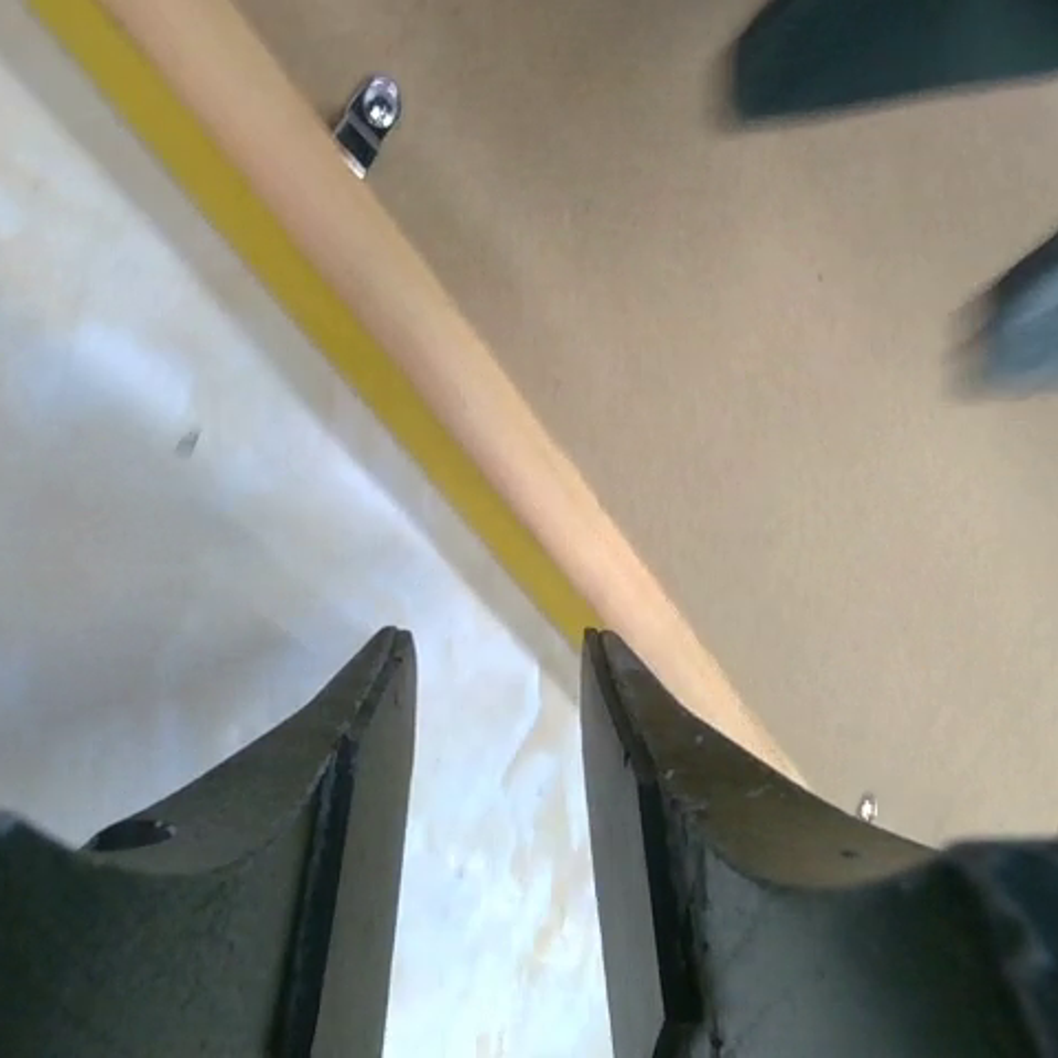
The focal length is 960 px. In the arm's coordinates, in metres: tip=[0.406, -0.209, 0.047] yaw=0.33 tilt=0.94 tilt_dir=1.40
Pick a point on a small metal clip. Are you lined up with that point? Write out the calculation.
Small metal clip: pixel (373, 111)
Going straight down, the gripper lands at: (404, 622)
Offset right in the image ≈ -0.009 m
Offset up in the image ≈ 0.087 m
Image right, in the arm's axes = (cos(yaw), sin(yaw)) = (cos(0.33), sin(0.33)) = (0.946, 0.324)
Image up, in the arm's axes = (-sin(yaw), cos(yaw)) = (-0.324, 0.946)
Move = offset right × image right + offset up × image up = -0.009 × (0.946, 0.324) + 0.087 × (-0.324, 0.946) = (-0.037, 0.079) m
New position = tip + move = (0.406, -0.209) + (-0.037, 0.079) = (0.369, -0.130) m
Length of the move = √((-0.037)² + 0.079²) = 0.087 m
Lined up (within 0.02 m)? 0.087 ≥ 0.02, so no
